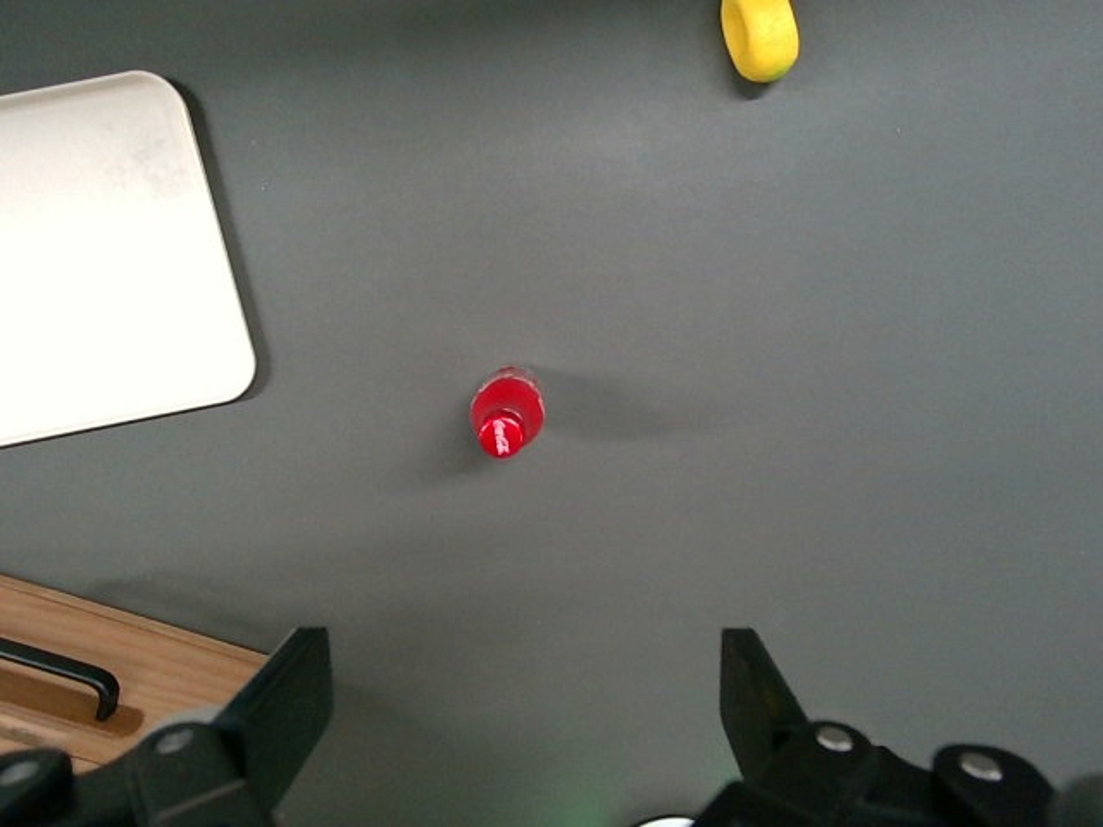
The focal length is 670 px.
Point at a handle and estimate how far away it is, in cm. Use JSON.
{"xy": [28, 655], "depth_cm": 48.5}
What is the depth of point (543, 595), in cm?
62.8
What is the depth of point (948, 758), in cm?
9.1
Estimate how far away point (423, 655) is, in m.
0.63
